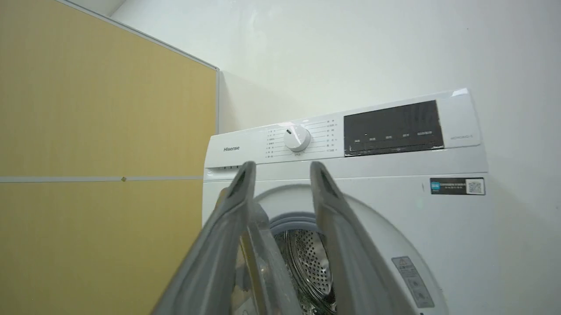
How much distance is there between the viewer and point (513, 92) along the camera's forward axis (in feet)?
2.205

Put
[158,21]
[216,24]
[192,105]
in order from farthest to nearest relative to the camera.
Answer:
[158,21], [216,24], [192,105]

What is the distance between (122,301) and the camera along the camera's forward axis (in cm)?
87.6

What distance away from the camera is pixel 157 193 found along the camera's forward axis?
1025mm

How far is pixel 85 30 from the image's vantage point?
2.655ft

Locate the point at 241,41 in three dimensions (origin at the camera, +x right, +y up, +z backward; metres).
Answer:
(-0.230, 0.701, -1.287)

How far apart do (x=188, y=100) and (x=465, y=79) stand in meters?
1.258

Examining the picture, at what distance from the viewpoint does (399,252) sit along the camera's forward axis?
350 mm

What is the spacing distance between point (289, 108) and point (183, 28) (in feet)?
3.828

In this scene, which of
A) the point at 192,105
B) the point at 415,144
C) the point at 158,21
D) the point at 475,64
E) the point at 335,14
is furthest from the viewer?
the point at 158,21

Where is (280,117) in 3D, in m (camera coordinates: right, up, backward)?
(0.003, 0.208, -1.119)

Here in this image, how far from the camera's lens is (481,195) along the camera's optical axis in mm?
290

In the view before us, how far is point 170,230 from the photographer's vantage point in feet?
3.499

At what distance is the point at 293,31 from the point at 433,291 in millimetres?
1196

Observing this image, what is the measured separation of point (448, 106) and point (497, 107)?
54.6 centimetres

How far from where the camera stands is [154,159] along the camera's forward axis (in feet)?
3.350

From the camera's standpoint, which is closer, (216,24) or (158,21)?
(216,24)

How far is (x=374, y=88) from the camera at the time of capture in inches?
35.77

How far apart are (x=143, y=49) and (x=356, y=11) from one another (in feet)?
3.319

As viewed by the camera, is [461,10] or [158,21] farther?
[158,21]

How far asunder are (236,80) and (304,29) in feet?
1.552

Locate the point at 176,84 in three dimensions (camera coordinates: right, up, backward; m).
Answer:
(-0.545, 0.389, -1.128)

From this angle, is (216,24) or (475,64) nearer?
(475,64)
